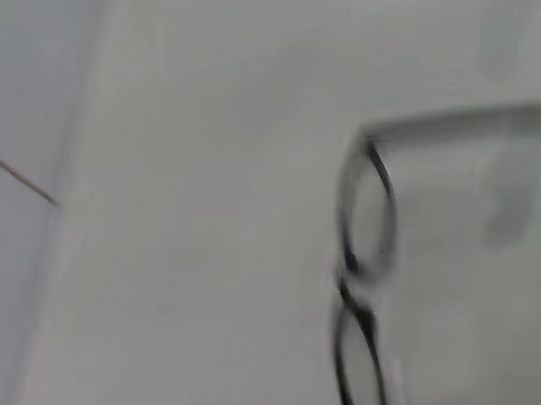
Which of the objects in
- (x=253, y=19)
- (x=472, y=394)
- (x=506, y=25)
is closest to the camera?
(x=472, y=394)

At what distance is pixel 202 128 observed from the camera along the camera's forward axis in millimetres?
467

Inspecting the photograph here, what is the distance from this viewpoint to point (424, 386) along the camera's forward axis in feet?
1.081

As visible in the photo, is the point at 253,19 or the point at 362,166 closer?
the point at 362,166

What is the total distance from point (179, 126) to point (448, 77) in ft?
0.565

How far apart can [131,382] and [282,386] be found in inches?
3.70

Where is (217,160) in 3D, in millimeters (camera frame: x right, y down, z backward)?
(-32, -26, -450)

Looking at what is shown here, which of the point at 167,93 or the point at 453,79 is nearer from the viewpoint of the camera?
the point at 453,79

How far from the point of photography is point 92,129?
51.5 centimetres

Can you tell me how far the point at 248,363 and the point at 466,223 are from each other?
0.128m

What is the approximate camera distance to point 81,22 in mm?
541

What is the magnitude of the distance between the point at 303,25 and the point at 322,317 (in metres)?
0.193

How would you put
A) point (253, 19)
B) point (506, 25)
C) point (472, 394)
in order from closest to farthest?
1. point (472, 394)
2. point (506, 25)
3. point (253, 19)

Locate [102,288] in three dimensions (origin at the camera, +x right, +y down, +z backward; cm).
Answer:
(-10.3, 5.3, -44.5)

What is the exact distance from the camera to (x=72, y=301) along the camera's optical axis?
17.77 inches

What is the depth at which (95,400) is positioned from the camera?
1.341ft

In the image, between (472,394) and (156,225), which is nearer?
(472,394)

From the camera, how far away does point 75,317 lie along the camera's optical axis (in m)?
0.444

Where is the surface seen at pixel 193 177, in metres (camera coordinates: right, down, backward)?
(-0.048, -0.016, -0.452)

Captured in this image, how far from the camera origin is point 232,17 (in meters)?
0.500

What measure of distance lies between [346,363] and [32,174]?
9.64 inches

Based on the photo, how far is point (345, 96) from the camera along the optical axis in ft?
1.395

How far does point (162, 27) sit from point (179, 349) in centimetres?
24.6
